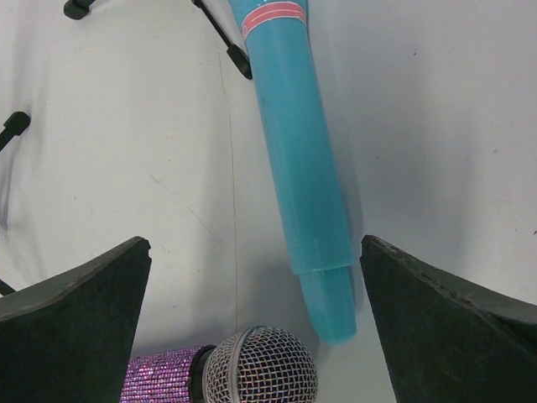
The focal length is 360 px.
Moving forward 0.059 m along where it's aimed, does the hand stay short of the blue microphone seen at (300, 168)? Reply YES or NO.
NO
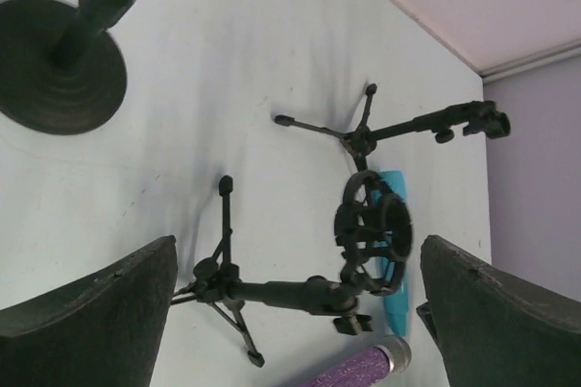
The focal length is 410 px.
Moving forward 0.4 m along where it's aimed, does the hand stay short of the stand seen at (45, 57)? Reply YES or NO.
NO
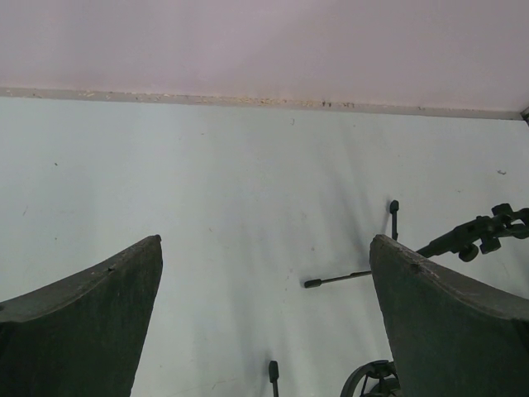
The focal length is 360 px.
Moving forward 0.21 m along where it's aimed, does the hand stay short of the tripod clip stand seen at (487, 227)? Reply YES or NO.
NO
